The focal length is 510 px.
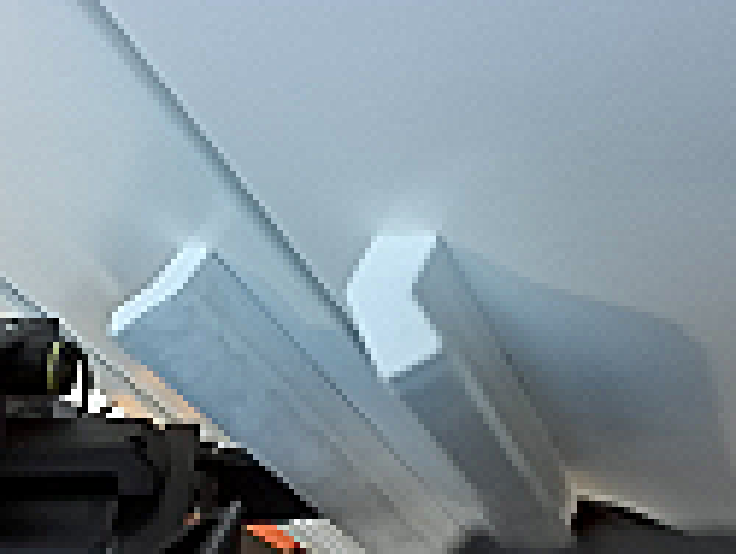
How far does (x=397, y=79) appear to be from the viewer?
0.072m

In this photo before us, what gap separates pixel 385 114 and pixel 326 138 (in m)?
0.012

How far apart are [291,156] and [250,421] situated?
0.278 feet

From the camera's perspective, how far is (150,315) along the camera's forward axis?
0.120 m

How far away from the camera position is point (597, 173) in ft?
0.232

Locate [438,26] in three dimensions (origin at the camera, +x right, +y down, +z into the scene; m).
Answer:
(0.008, -0.031, 0.064)

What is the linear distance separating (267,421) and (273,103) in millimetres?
96

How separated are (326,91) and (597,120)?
0.037 meters

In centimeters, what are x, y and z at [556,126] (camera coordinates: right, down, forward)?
(2.4, -1.9, 6.8)

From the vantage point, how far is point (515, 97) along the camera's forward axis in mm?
67

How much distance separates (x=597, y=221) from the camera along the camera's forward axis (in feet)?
0.250

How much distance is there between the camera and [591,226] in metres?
0.077

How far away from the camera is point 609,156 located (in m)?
0.068

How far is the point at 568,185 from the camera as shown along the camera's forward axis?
7.4 centimetres

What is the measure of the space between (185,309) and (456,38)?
89mm

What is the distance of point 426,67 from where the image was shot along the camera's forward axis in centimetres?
6.9

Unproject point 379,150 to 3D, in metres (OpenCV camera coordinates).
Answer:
(0.002, -0.020, 0.082)
